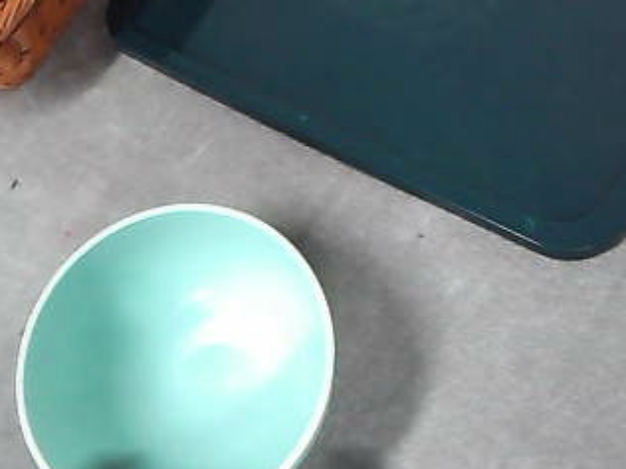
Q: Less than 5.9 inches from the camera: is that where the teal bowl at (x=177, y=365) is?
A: no
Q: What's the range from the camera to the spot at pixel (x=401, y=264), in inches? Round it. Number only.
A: 15
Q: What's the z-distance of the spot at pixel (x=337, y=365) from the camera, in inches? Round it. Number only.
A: 14
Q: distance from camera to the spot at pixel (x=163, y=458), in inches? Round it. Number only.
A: 13
